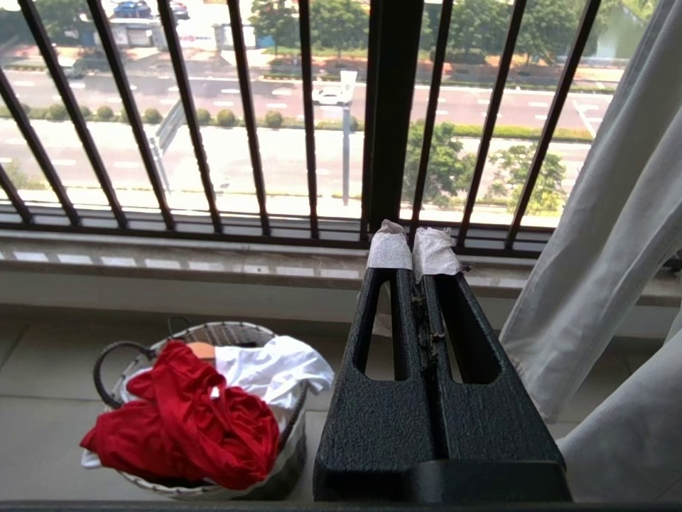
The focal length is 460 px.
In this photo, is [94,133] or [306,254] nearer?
[94,133]

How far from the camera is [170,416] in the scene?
0.842 metres

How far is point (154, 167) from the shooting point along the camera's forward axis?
3.757 feet

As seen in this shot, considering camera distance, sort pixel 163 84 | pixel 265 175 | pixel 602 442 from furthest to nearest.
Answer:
pixel 265 175
pixel 163 84
pixel 602 442

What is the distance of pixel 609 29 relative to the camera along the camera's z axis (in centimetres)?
83.7

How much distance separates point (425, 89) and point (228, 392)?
71.9cm

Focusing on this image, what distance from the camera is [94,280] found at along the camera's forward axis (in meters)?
1.313

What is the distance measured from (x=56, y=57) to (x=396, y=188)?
0.770 meters

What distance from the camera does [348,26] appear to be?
895 millimetres

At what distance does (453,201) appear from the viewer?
1.182 metres

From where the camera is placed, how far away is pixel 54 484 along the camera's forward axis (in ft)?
3.779

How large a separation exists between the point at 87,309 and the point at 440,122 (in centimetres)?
115.5

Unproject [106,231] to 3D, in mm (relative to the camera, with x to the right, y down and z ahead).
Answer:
(-630, -66, 1290)

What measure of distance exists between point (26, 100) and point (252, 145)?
499 millimetres

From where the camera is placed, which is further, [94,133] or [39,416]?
[39,416]

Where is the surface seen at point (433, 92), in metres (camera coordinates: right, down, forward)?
(0.190, -0.333, 0.931)

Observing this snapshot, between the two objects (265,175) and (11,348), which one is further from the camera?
(11,348)

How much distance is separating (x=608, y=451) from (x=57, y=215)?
4.511 feet

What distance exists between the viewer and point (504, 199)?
3.811 ft

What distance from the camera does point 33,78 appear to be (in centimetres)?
101.7

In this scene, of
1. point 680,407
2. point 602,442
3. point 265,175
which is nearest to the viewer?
point 680,407

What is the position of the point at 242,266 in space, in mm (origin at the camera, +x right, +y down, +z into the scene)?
(-257, 27, 1250)

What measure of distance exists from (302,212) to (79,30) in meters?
0.611
